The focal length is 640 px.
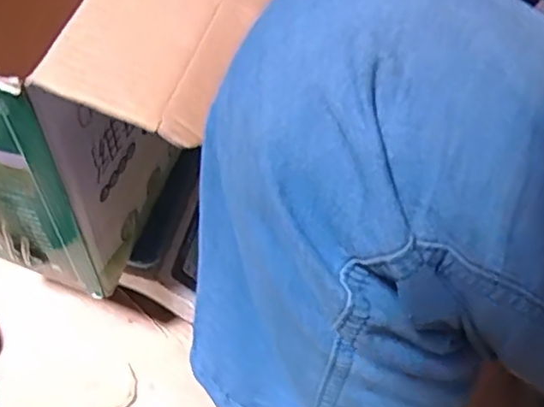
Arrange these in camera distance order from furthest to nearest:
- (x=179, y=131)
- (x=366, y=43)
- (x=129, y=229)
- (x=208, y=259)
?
(x=129, y=229), (x=208, y=259), (x=179, y=131), (x=366, y=43)

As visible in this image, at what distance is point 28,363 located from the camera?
0.599m

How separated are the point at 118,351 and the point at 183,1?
384mm

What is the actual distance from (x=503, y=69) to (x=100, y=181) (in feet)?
0.939

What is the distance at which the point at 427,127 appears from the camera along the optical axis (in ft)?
0.701

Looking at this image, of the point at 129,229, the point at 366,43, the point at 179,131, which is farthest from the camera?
the point at 129,229

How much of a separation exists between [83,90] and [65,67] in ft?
0.054

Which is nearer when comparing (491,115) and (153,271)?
(491,115)

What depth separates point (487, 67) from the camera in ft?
0.692

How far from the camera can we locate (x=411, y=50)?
0.210m

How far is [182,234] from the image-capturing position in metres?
0.599

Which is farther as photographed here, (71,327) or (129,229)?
(71,327)

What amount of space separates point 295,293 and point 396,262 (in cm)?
5.8

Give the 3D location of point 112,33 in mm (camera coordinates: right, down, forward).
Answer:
(-83, -89, 326)

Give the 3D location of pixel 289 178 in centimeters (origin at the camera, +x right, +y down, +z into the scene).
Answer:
(0.6, -0.9, 22.8)

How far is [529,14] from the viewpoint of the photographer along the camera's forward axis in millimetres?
228

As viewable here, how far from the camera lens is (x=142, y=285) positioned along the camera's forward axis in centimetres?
57.6

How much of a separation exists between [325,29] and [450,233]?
0.081m

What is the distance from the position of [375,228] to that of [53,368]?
477mm

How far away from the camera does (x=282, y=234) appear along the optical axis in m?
0.243

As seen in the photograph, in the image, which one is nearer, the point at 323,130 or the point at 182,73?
the point at 323,130

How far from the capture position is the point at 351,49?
0.211m

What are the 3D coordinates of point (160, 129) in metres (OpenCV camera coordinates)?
(-0.054, -0.036, 0.306)
